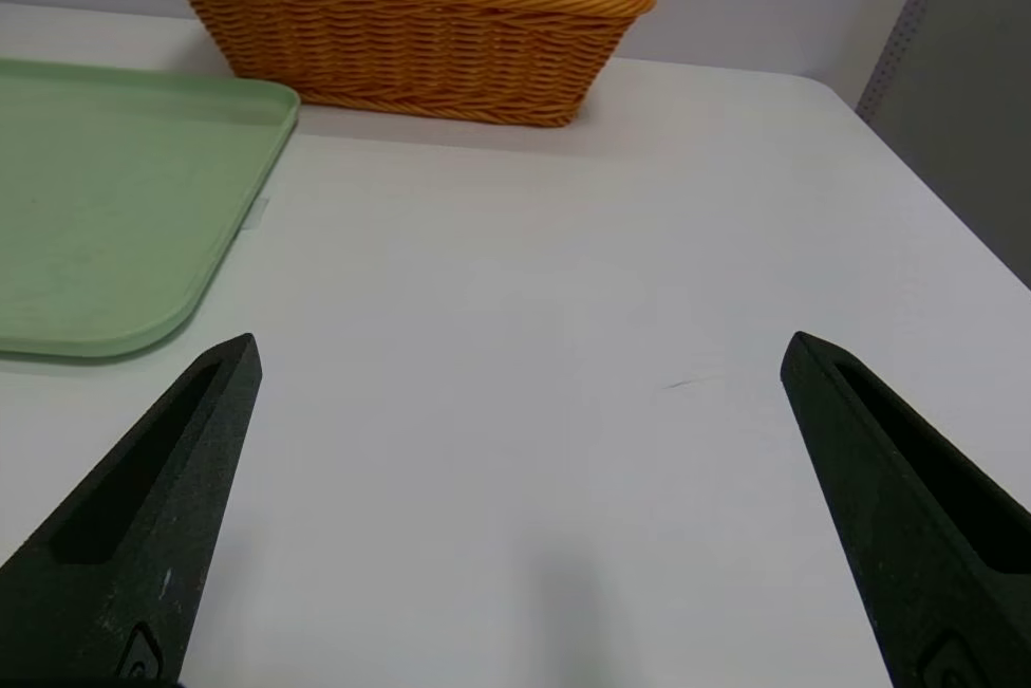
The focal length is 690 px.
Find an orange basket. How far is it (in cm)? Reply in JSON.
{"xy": [461, 59], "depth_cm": 41.4}
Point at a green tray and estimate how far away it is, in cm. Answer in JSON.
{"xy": [15, 193], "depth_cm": 34.0}
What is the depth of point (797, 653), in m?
0.20
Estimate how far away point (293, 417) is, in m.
0.25
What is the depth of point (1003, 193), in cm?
63.0
